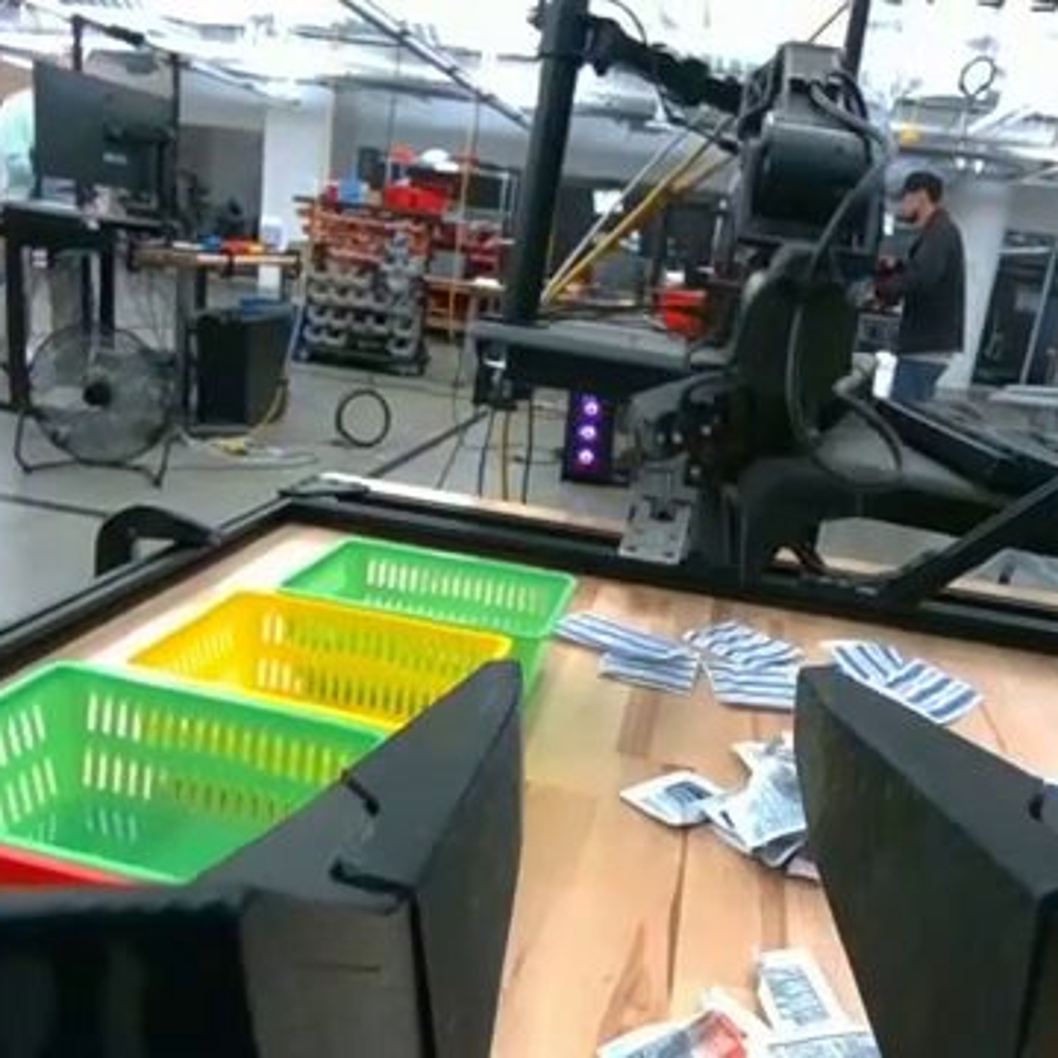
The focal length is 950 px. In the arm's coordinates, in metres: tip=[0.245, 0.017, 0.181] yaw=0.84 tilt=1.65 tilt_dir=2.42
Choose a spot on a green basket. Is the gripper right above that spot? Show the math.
Green basket: pixel (113, 768)
Spot straight below the gripper: below the picture
Offset right in the picture ≈ -0.178 m
Offset up in the picture ≈ 0.242 m
Picture right, in the arm's axes = (cos(yaw), sin(yaw)) = (cos(0.84), sin(0.84)) = (0.667, 0.745)
Picture up, in the arm's axes = (-sin(yaw), cos(yaw)) = (-0.745, 0.667)
Move = offset right · picture right + offset up · picture up = -0.178 · (0.667, 0.745) + 0.242 · (-0.745, 0.667) = (-0.299, 0.029) m
Target = tip + move = (0.245, 0.017) + (-0.299, 0.029) = (-0.054, 0.046) m
Length of the move = √((-0.299)² + 0.029²) = 0.300 m
Lined up (within 0.02 m)? 0.300 ≥ 0.02, so no
